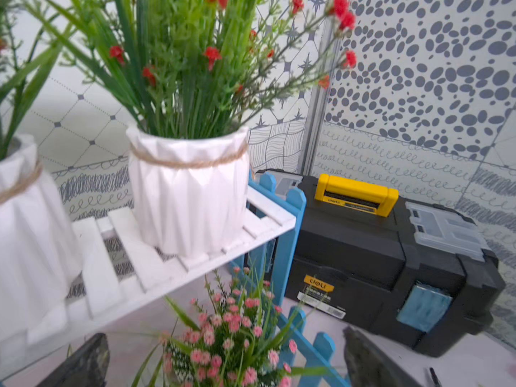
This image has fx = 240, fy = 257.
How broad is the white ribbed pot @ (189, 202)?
Looks like 75 millimetres.
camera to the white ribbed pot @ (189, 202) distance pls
Its depth is about 151 millimetres.
